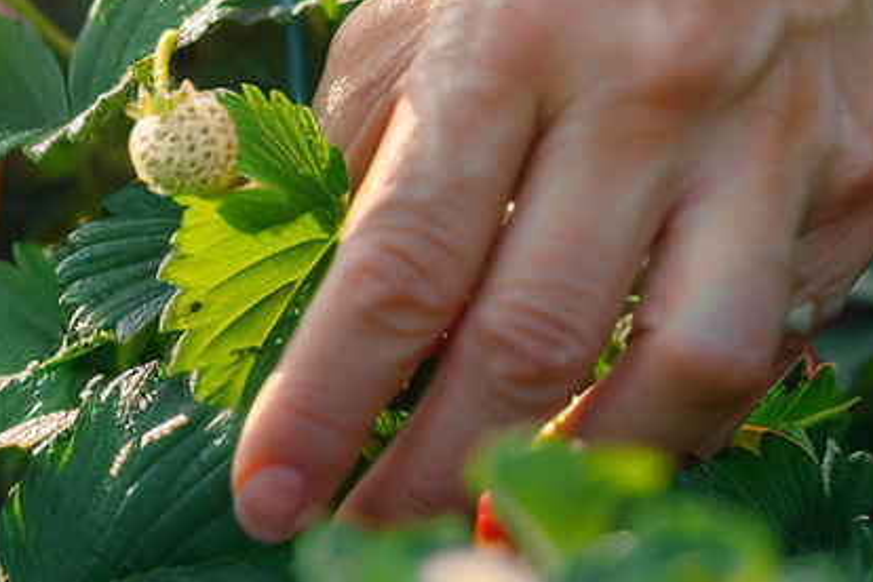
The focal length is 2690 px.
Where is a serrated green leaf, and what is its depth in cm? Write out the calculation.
Location: (254, 247)
Edge pixels: (203, 399), (300, 106)
Span in the image = √((300 − 203)² + (399 − 106)²) = 309 px
Actual span ≈ 4.5 cm
Depth = focal length × actual span / span in the image = 2690 × 4.5 / 309 = 39.2 cm
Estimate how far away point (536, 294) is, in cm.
36.3
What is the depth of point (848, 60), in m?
0.38
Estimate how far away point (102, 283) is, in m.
0.41
